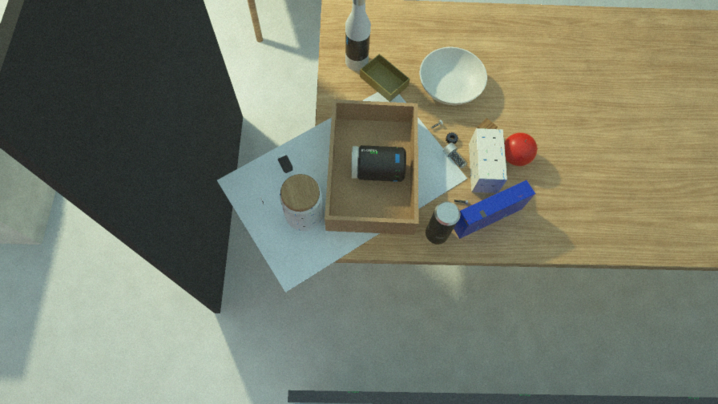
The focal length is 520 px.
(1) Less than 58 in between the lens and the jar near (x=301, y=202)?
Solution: yes
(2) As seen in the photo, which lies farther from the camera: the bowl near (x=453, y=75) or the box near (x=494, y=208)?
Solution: bowl
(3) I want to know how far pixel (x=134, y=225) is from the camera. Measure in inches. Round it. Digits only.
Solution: 40
